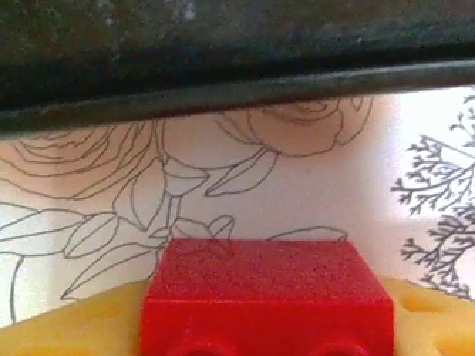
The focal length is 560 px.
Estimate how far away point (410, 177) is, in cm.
9.8
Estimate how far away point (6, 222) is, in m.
0.095
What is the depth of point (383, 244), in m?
0.098
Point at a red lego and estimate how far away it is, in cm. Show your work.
Location: (266, 321)
Edge pixels: (140, 330), (394, 330)
Size in the image = 394 - 140 = 254 px
True size: about 3.2 cm
Depth = focal length * true size / size in the image = 560 * 3.2 / 254 = 7.1 cm
